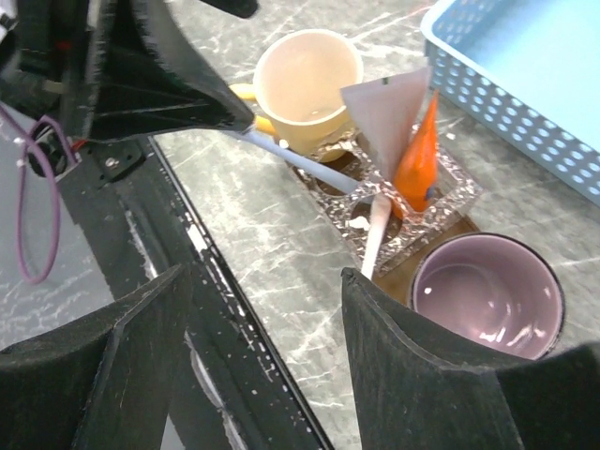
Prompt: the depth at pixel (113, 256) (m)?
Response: 0.439

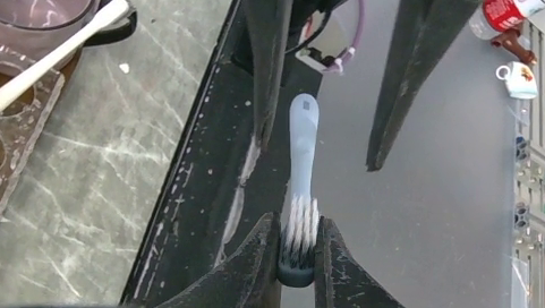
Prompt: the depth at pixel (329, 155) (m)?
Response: 0.574

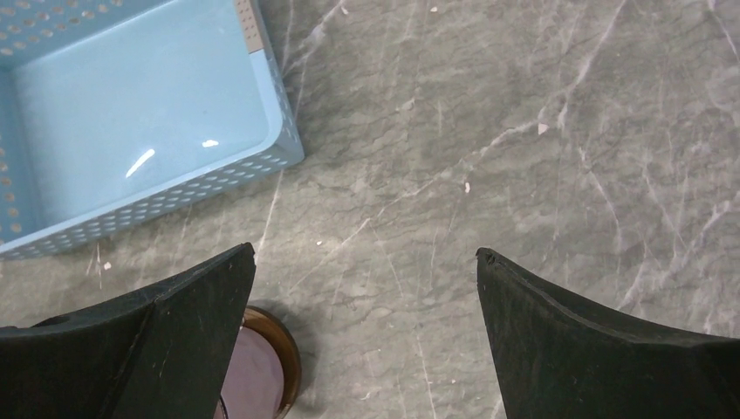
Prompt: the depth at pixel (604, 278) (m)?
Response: 0.284

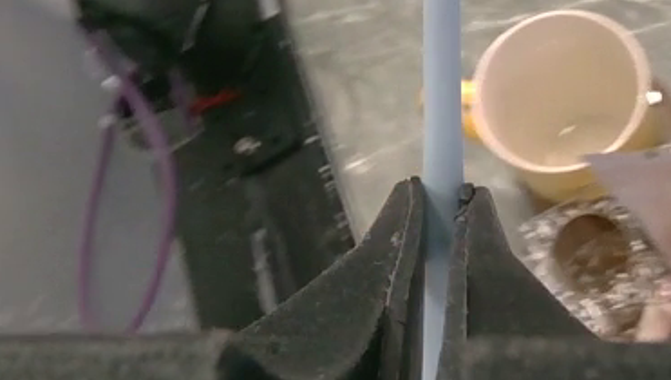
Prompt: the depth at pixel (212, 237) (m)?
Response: 0.566

